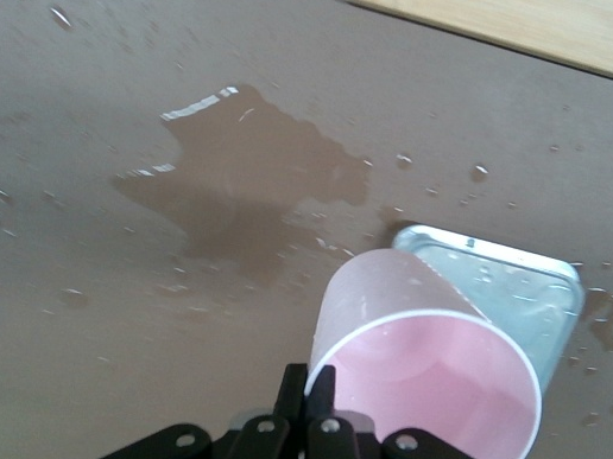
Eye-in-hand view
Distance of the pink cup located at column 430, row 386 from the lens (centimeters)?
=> It's 20.4 centimeters away.
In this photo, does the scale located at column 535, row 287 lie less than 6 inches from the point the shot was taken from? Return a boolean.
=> false
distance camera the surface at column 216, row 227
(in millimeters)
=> Looks like 368 millimeters.
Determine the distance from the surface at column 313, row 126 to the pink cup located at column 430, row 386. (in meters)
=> Somewhere around 0.210 meters.
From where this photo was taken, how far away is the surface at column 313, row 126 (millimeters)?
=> 344 millimeters, roughly.
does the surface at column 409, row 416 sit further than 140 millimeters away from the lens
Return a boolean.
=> true
